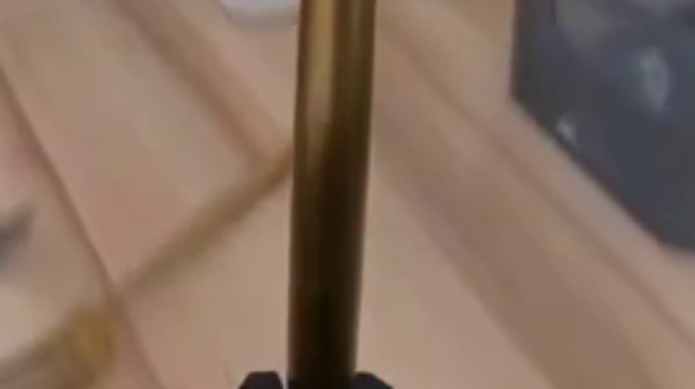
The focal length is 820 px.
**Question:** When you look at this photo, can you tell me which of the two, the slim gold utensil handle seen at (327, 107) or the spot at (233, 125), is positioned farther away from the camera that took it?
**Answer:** spot at (233, 125)

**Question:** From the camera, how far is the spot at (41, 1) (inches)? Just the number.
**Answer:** 17

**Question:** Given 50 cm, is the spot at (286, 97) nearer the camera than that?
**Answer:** yes

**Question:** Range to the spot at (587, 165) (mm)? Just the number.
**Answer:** 332

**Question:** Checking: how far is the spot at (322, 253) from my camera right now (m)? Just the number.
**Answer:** 0.10

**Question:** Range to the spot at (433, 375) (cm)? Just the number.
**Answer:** 27

